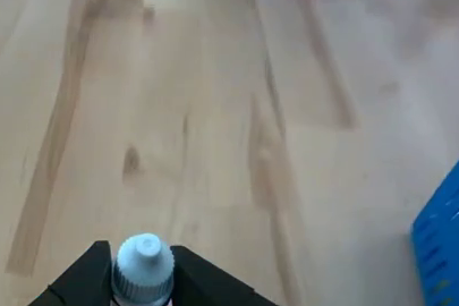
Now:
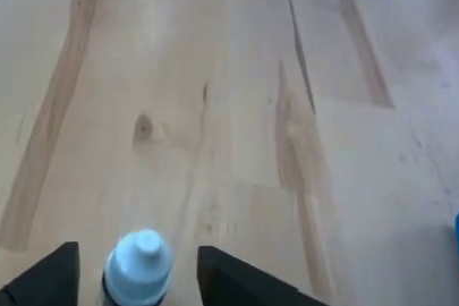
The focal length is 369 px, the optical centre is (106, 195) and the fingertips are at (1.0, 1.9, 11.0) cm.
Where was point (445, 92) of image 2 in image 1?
[405, 112]
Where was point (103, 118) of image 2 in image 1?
[96, 153]
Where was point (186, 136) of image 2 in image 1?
[169, 165]
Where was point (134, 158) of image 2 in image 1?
[124, 187]
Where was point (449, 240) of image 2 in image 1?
[405, 246]
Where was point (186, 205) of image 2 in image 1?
[171, 228]
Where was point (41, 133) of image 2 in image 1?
[42, 170]
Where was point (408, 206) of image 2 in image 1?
[370, 216]
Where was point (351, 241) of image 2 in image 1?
[319, 252]
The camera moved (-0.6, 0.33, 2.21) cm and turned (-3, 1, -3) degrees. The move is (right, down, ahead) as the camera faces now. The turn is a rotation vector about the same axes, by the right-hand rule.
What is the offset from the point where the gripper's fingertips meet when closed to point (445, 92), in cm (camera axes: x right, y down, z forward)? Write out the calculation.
Match in image 1: (405, 112)
Lens distortion: small
Without the rotation = (405, 112) rotated by (3, -1, 3) degrees = (402, 108)
Parallax in x = 402 - 445 = -43 px
Pixels from centre = 402 - 106 = 296 px
Depth = (focal length · move right - pixels from centre · move ahead) / parallax = (369 · (-0.6) - 296 · 2.21) / (-43) = (-221.4 - 654.16) / (-43) = -875.56 / (-43) = 20.4 cm
Right of the camera ≈ 19.0 cm
Down from the camera ≈ -5.7 cm
Offset = (right, down, depth) - fingertips = (19.0, -5.7, 20.4) - (1.0, 1.9, 11.0) = (18.0, -7.6, 9.4) cm
Would the fingertips close on that exact spot? no
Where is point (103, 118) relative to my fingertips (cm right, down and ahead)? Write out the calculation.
Match in image 1: (96, 153)
Lens distortion: small
Without the rotation = (96, 153) rotated by (3, -1, 3) degrees = (92, 133)
Parallax in y = 133 - 118 = 15 px
Pixels from centre = 133 - 195 = -62 px
Depth = (focal length · move down - pixels from centre · move ahead) / parallax = (369 · 0.33 - (-62) · 2.21) / 15 = (121.77 - (-137.02)) / 15 = 258.79 / 15 = 17.3 cm
Right of the camera = (x - centre x) · depth / focal length = (103 - 106) · 17.3 / 369 = -0.1 cm
Down from the camera = (y - centre y) · depth / focal length = (118 - 195) · 17.3 / 369 = -3.6 cm
Offset = (right, down, depth) - fingertips = (-0.1, -3.6, 17.3) - (1.0, 1.9, 11.0) = (-1.1, -5.5, 6.3) cm
Would the fingertips close on that exact spot? no
